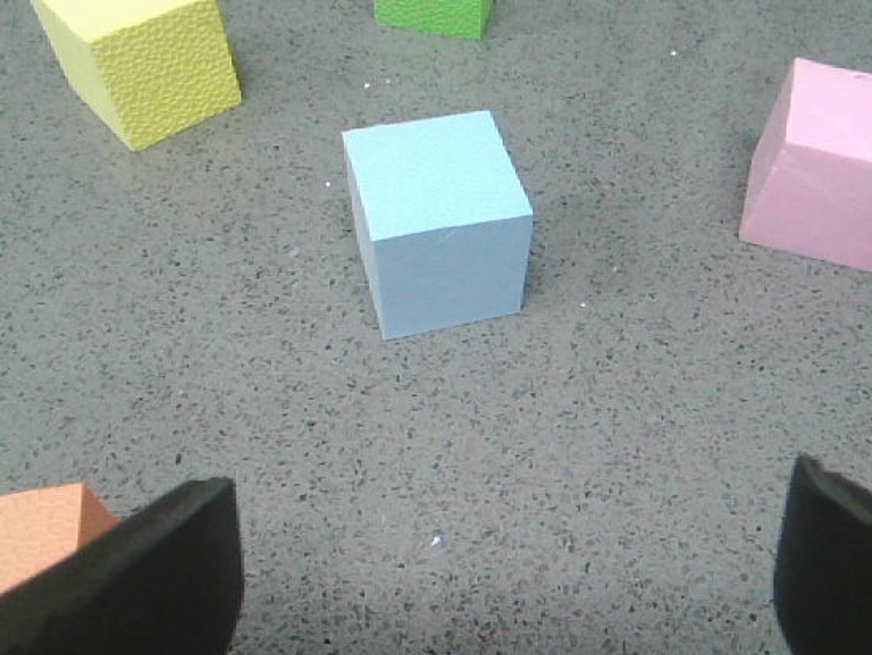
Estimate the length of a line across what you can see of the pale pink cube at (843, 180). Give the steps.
Real span ≈ 8.0 cm
Opposite edges: (824, 259), (869, 75)
Span in the image = sqrt((869 - 824)^2 + (259 - 75)^2) = 189 px
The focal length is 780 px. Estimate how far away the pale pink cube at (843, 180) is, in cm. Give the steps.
Distance from the camera = focal length * real span / span in the image = 780 * 8.0 / 189 = 33.0 cm
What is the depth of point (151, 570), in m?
0.08
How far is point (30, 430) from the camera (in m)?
0.29
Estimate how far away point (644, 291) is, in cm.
34.4
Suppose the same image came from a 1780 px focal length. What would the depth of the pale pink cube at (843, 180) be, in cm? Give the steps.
Distance from the camera = focal length * real span / span in the image = 1780 * 8.0 / 189 = 75.3 cm
